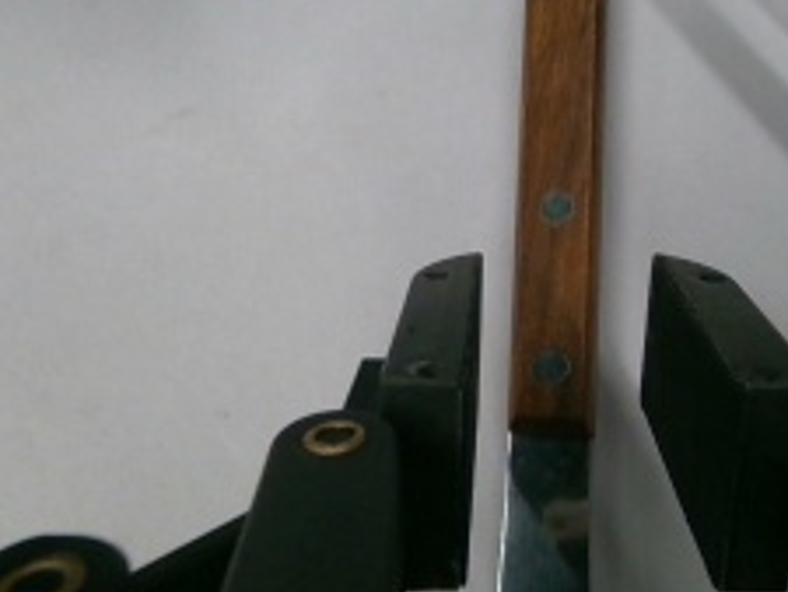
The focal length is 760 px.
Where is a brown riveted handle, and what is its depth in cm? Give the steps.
Pixel: (555, 306)
Endpoints: (520, 185), (597, 188)
Apparent span = √((597 − 520)² + (188 − 185)²) = 77 px
Real span ≈ 1.3 cm
Depth = focal length × real span ÷ apparent span = 760 × 1.3 ÷ 77 = 12.8 cm
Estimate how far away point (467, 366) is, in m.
0.075
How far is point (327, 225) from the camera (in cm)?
14.5
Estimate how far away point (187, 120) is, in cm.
15.9
